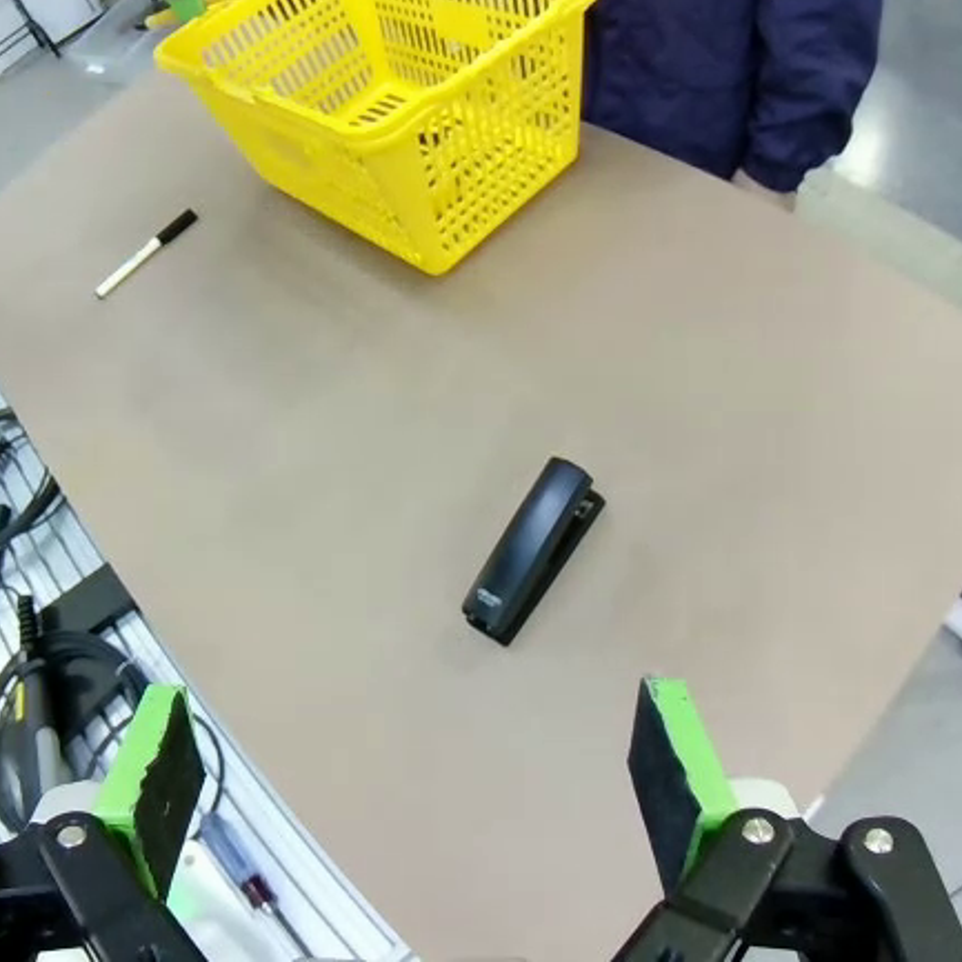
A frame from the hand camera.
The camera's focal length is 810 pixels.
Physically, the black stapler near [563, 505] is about 0.114 metres in length.
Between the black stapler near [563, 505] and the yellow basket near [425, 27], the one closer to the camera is the black stapler.
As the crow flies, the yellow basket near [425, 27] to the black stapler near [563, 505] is 0.527 metres.
